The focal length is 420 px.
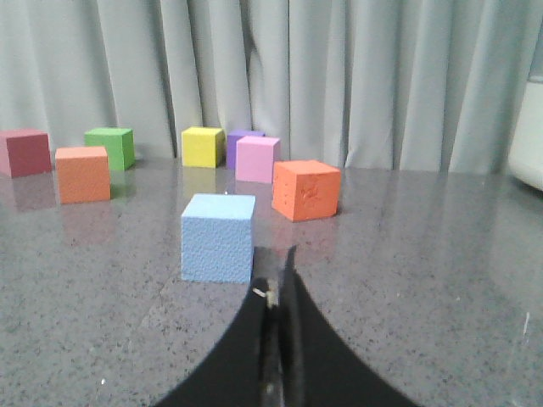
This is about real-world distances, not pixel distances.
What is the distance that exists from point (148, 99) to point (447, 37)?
1.721ft

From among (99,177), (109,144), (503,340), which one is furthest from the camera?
(109,144)

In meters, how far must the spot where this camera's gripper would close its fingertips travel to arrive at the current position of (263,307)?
0.024

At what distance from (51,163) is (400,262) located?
0.559m

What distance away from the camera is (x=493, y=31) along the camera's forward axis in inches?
26.71

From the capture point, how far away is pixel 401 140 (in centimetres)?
77.1

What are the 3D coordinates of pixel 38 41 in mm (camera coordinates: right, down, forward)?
(-414, -275, 758)

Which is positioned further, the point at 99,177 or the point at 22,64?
the point at 22,64

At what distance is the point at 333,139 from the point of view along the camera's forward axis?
76.4 cm

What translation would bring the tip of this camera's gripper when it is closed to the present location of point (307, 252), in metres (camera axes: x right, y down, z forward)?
(0.036, 0.028, 0.309)

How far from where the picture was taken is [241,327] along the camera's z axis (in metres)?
0.086

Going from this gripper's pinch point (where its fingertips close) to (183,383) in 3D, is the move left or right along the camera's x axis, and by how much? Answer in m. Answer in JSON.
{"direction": "left", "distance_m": 0.017}

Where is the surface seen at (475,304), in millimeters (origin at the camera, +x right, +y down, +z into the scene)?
(168, 90, 342)

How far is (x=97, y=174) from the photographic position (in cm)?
53.9

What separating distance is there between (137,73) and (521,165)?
2.147ft

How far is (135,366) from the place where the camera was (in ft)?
0.856

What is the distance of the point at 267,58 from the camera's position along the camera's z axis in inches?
28.88

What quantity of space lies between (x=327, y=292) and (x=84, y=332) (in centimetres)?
18.7

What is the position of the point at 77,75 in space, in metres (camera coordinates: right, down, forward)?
(-0.350, -0.217, 0.771)

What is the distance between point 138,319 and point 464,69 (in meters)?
0.665

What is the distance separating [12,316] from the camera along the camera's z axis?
30.7 centimetres

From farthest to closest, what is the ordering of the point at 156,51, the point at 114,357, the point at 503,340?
the point at 156,51, the point at 503,340, the point at 114,357

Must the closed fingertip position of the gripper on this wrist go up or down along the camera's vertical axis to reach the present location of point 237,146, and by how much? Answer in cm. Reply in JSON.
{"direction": "up", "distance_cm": 10.6}

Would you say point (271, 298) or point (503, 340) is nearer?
point (271, 298)

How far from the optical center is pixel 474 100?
72.0cm

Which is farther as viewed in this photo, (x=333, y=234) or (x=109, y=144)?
(x=109, y=144)

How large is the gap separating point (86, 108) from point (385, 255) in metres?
0.626
